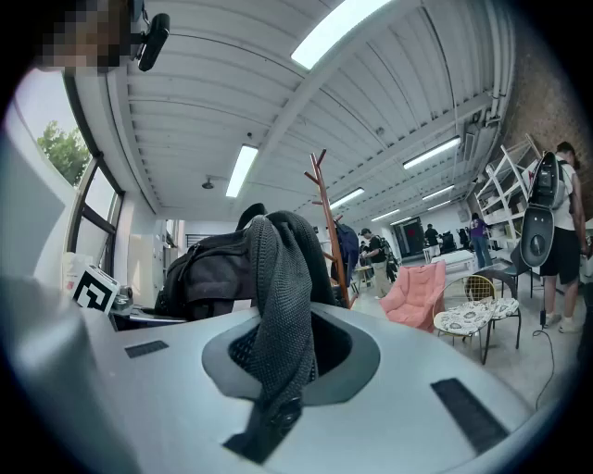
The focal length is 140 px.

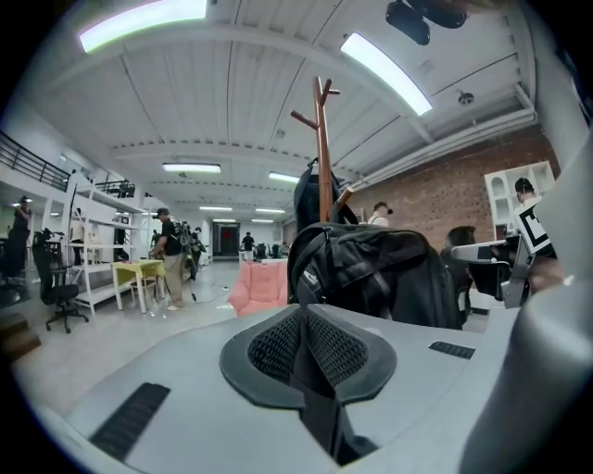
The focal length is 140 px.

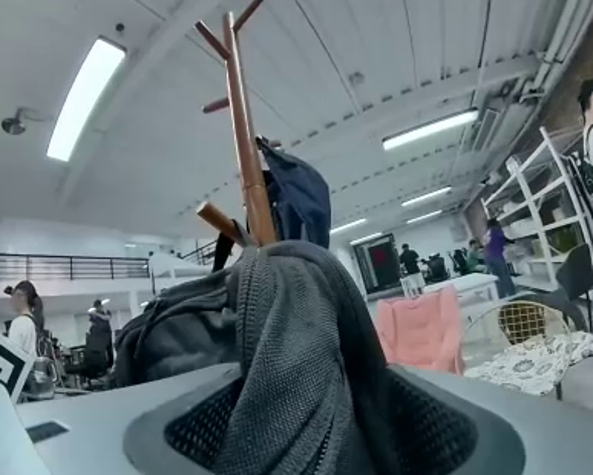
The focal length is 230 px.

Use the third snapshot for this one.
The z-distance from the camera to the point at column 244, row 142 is 0.3 m.
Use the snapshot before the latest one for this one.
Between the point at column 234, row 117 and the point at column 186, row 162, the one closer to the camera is the point at column 234, row 117.
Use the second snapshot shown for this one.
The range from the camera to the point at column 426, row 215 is 2.0 m.
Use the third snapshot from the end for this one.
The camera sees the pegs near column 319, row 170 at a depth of 0.7 m.
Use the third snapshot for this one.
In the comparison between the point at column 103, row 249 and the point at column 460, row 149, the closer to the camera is the point at column 460, row 149.
